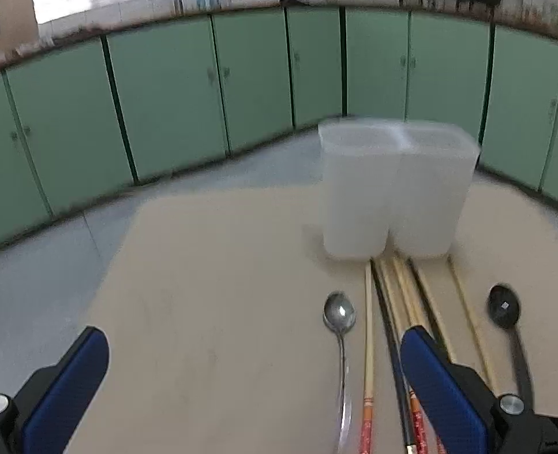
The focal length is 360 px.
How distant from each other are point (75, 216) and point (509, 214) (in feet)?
5.272

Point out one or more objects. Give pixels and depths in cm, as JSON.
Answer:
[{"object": "white two-compartment holder", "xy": [394, 189], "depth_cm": 31.0}, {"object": "metal spoon", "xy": [340, 363], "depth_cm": 25.2}, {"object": "black spoon", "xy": [504, 305], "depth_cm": 26.9}]

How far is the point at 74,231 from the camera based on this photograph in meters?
1.331

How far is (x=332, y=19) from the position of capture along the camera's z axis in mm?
1809

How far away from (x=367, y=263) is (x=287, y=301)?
91mm

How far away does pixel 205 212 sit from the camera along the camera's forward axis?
1.442 feet

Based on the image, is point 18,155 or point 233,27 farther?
point 233,27

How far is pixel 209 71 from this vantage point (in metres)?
1.494

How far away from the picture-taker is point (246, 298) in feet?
1.030

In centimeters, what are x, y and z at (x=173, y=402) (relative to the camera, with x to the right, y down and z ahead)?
(-7.5, 12.7, 22.7)

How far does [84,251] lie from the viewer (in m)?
1.215

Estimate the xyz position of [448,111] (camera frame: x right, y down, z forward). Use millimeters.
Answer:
(865, -581, 1590)

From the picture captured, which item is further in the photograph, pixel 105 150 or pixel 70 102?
pixel 105 150

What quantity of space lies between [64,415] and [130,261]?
1.017ft

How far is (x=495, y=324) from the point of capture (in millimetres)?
265

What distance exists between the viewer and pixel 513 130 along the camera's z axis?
132.9cm

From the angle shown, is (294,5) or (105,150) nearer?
(105,150)

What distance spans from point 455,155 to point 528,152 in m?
1.453
